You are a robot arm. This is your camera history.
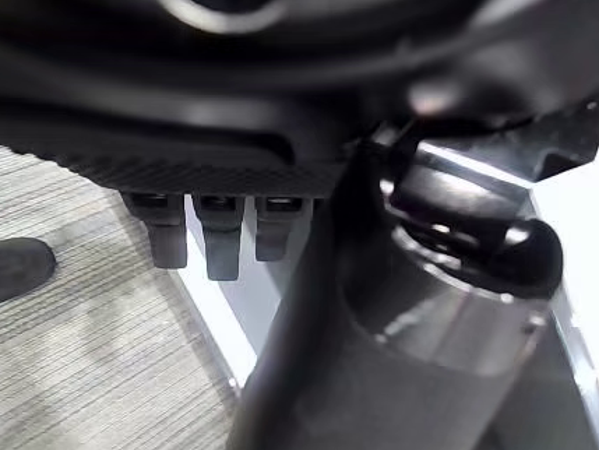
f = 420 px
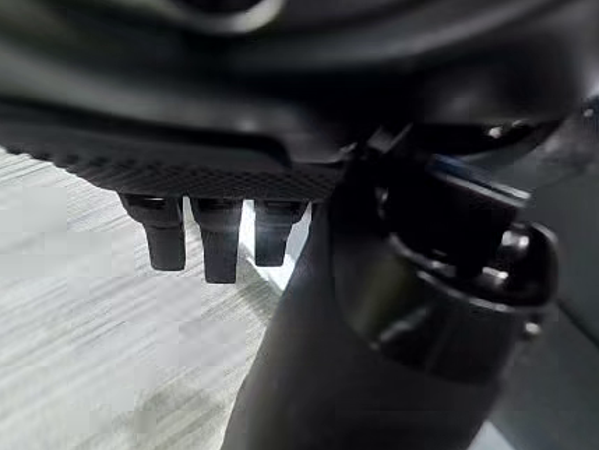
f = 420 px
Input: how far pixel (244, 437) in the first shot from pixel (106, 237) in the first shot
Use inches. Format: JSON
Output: {"result_in": 22.3}
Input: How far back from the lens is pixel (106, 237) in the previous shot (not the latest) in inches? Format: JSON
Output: {"result_in": 22.9}
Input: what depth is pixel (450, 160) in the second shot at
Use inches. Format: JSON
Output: {"result_in": 2.7}
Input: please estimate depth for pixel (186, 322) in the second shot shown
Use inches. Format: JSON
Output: {"result_in": 24.8}
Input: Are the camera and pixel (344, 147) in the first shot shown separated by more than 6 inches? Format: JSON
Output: {"result": false}
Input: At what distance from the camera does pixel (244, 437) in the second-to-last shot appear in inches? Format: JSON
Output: {"result_in": 3.1}
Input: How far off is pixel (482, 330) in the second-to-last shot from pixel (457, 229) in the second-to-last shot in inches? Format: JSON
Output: {"result_in": 0.6}
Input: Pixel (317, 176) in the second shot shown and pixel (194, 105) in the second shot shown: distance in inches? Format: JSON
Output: {"result_in": 0.9}
